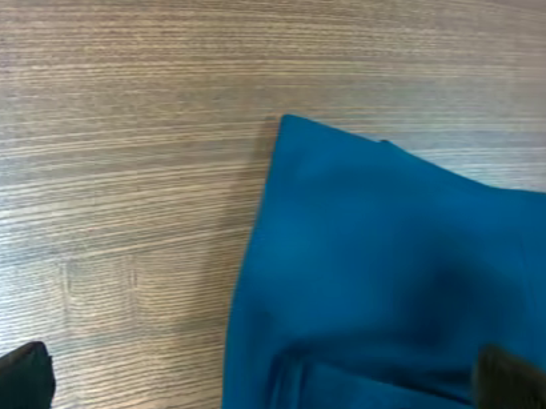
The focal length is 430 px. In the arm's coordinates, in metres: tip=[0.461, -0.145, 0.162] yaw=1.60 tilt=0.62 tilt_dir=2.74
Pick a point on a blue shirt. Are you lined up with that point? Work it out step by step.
Blue shirt: pixel (414, 264)
Going straight down, the gripper lands at: (181, 294)
Gap right in the image: about 0.154 m
Gap up in the image: about 0.019 m
Image right, in the arm's axes = (cos(yaw), sin(yaw)) = (cos(1.60), sin(1.60)) = (-0.029, 1.000)
Image up, in the arm's axes = (-sin(yaw), cos(yaw)) = (-1.000, -0.029)
Move = gap right * image right + gap up * image up = 0.154 * (-0.029, 1.000) + 0.019 * (-1.000, -0.029) = (-0.023, 0.153) m
Goal = tip + move = (0.461, -0.145) + (-0.023, 0.153) = (0.438, 0.008) m
Length of the move = sqrt((-0.023)^2 + 0.153^2) = 0.155 m
Lined up (within 0.02 m)? 0.155 >= 0.02, so no
